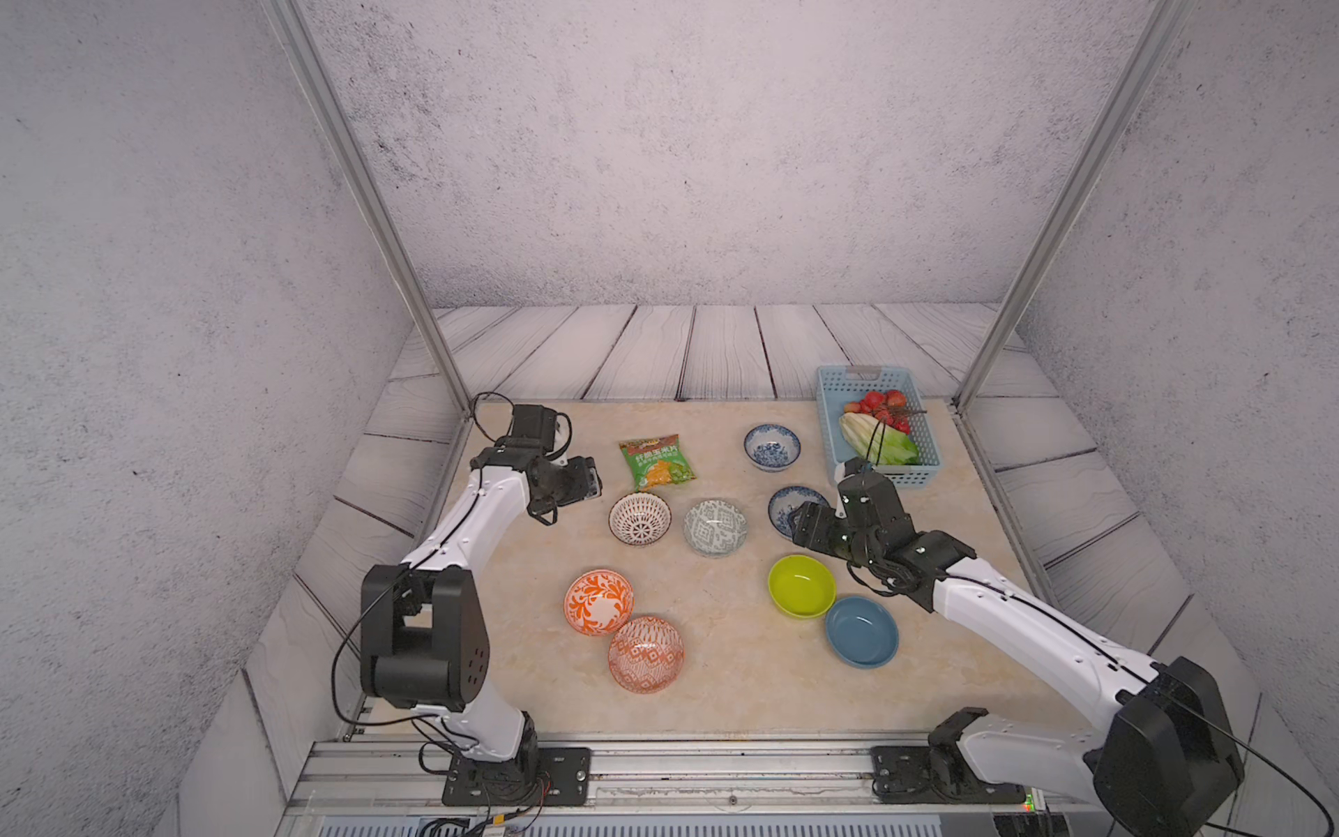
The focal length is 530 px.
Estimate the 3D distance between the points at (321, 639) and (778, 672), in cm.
69.9
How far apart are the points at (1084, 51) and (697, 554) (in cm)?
97.0
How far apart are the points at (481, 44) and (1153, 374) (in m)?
1.079
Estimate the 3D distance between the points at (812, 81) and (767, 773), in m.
1.023
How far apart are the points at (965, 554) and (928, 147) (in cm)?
66.8
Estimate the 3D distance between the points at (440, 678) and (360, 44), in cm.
86.1
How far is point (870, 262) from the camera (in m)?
1.009
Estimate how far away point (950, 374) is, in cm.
122.5
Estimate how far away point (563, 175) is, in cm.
89.0
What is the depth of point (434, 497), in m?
1.125
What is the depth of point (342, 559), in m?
0.831
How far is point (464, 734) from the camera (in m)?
0.538
